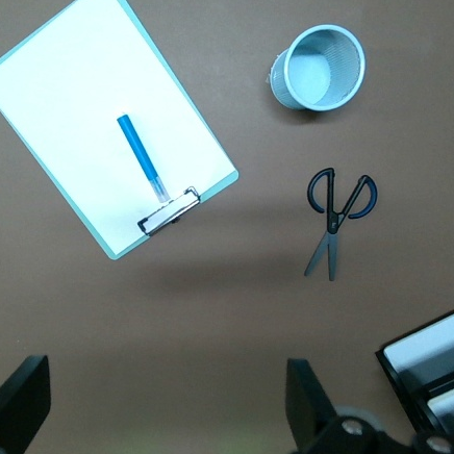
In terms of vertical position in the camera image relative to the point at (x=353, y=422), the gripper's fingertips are further up.
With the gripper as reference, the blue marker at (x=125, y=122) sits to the left.
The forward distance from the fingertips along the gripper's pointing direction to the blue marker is 0.389 meters.
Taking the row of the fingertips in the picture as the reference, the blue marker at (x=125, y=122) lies above it.
